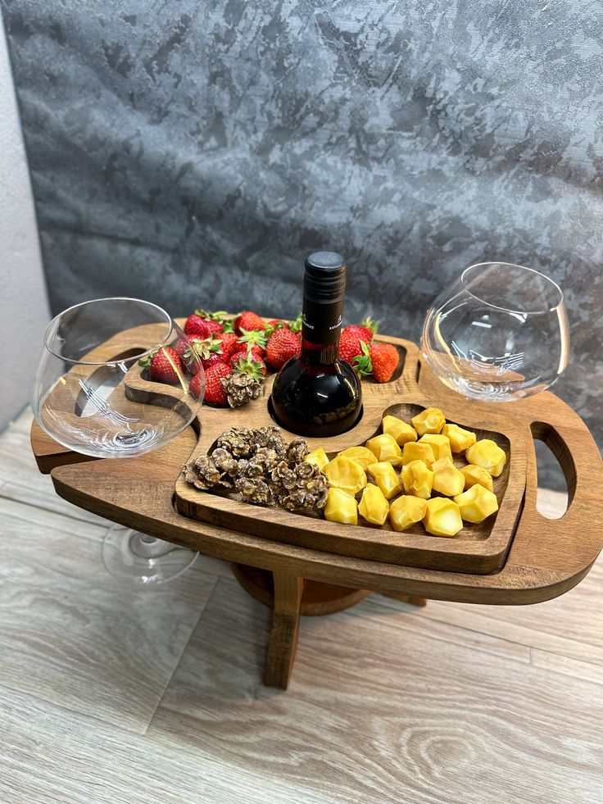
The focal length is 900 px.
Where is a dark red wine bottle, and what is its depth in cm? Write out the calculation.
Position in the image: (318, 363)
Edge pixels: (313, 435), (326, 252)
Size in pixels = √((326 − 313)² + (435 − 252)²) = 183 px
Real size ≈ 15.0 cm
Depth = focal length × real size / size in pixels = 900 × 15.0 / 183 = 73.8 cm
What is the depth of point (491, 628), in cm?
92.0
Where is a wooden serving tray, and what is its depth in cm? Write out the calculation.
Position in the image: (374, 538)
Edge pixels: (180, 479), (524, 488)
Size in pixels = √((524 − 180)² + (488 − 479)²) = 344 px
Real size ≈ 26.1 cm
Depth = focal length × real size / size in pixels = 900 × 26.1 / 344 = 68.3 cm
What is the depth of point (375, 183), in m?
0.917
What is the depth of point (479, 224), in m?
0.911
